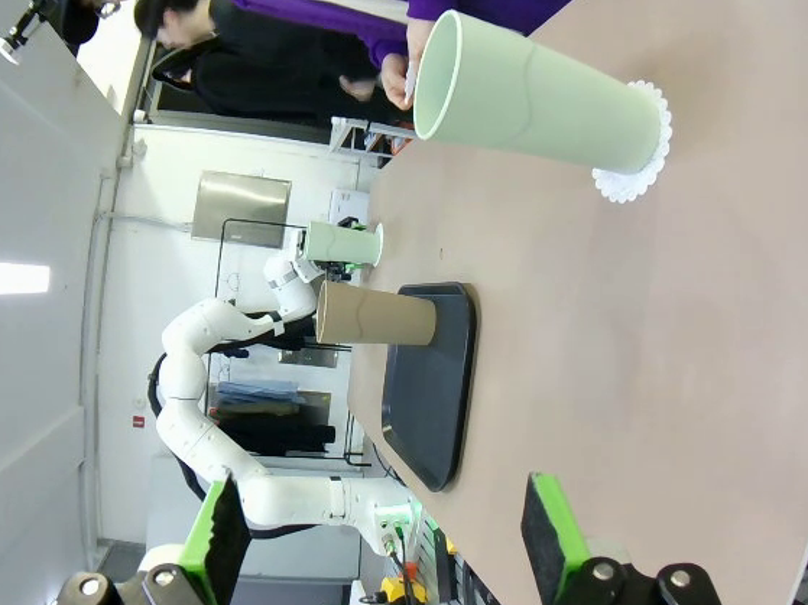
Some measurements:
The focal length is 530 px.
I need the width of the tan cup at <356, 315>. A rough figure will do.
7 cm or so.
How long is the tan cup at <356, 315>, as best you can tell? A rough figure will do.
That's around 16 cm.
Give me the range from the camera to the tan cup at <356, 315>. A rough figure will do.
Close to 69 cm.
